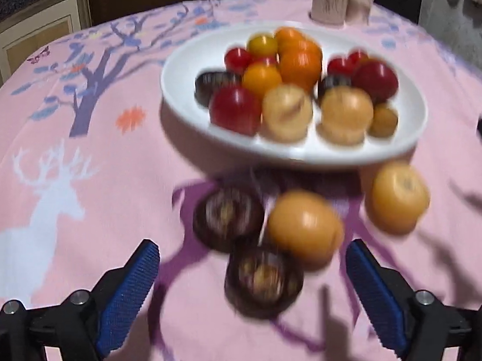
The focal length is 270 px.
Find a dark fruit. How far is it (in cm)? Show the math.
Position in the image: (230, 217)
Edges: (193, 230), (263, 207)
Size in pixels = sqrt((263 - 193)^2 + (230 - 207)^2) = 74 px
Actual size ≈ 4.3 cm
Distance = focal length * actual size / size in pixels = 270 * 4.3 / 74 = 15.7 cm
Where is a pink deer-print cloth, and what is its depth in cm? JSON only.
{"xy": [75, 166], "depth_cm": 19.7}
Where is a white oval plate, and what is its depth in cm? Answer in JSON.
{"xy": [203, 52], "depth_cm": 27.3}
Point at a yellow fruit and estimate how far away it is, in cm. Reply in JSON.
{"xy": [397, 201], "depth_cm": 14.8}
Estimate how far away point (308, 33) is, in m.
0.313
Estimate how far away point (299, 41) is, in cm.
25.3
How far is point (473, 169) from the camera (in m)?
0.192
